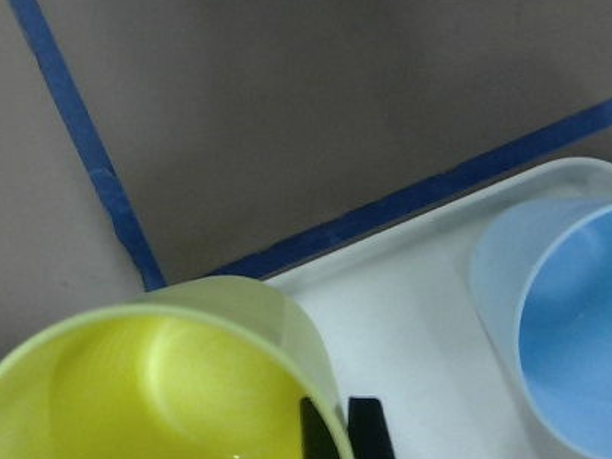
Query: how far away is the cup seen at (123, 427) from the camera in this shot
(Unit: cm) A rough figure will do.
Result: 20 centimeters
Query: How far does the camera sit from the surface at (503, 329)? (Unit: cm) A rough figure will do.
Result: 21 centimeters
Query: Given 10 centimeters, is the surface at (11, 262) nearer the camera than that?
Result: No
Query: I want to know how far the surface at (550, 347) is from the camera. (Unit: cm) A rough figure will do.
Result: 27 centimeters
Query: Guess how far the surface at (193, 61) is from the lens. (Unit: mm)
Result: 264 millimeters
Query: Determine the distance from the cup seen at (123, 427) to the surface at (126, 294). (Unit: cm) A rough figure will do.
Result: 8 centimeters
